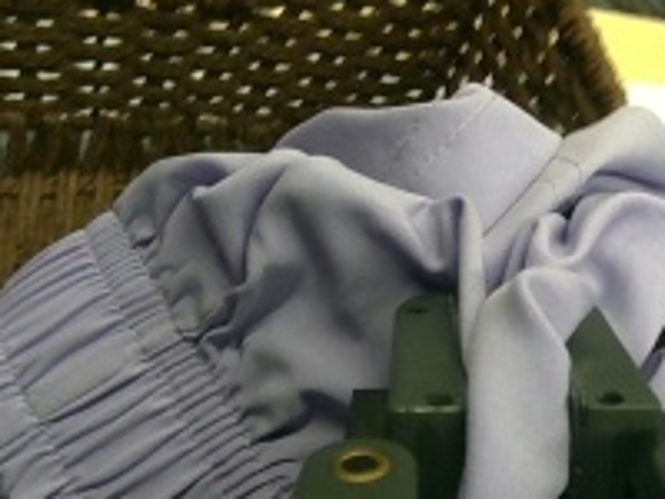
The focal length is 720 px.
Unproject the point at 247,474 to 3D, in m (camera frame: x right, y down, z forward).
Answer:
(-0.013, 0.034, 0.110)

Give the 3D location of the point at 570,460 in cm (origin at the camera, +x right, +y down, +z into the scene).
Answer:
(2.7, 2.4, 7.8)

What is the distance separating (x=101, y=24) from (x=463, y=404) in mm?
205

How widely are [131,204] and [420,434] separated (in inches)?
4.07

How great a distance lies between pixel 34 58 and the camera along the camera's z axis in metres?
0.25

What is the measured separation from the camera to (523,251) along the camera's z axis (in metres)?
0.12

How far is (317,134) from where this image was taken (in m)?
0.16

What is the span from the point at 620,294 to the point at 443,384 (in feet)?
0.14

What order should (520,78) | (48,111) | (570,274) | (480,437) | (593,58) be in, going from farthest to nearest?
(48,111) → (520,78) → (593,58) → (570,274) → (480,437)

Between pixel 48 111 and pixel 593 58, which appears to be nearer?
pixel 593 58

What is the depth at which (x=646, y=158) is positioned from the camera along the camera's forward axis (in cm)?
13.4

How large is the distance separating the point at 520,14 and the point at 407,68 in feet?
0.18

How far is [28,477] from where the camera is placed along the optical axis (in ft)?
0.37

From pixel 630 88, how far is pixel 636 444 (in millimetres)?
400

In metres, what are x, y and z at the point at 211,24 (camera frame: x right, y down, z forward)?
(-0.039, -0.074, 0.252)

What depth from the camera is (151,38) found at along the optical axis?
252 mm

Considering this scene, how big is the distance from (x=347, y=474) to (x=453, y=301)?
0.05 meters

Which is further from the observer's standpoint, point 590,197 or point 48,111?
point 48,111

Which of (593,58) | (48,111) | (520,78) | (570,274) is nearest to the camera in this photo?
(570,274)

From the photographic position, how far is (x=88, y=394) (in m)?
0.12

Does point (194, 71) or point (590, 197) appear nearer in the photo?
point (590, 197)

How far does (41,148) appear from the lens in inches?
10.46

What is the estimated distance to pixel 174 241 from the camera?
0.15 meters
